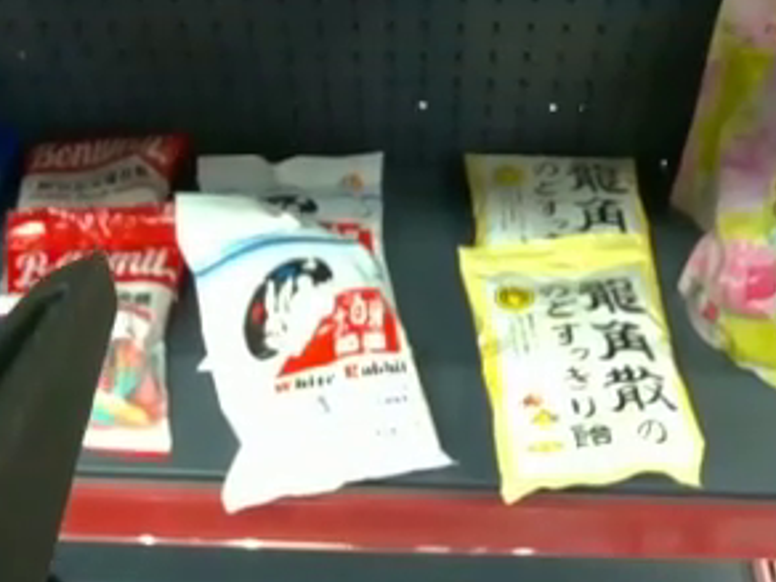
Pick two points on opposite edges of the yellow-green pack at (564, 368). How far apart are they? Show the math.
Actual size ~ 10.3 cm
Endpoints: (487, 383), (670, 350)
Size in pixels = sqrt((670 - 487)**2 + (383 - 350)**2) = 186 px
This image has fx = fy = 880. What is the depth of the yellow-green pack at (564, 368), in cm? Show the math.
Distance from the camera = focal length * actual size / size in pixels = 880 * 10.3 / 186 = 48.7 cm
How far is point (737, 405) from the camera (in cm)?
48.2
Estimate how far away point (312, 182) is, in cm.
55.0
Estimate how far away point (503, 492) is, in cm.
43.7
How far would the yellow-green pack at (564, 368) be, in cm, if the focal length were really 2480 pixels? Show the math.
Distance from the camera = focal length * actual size / size in pixels = 2480 * 10.3 / 186 = 137.3 cm
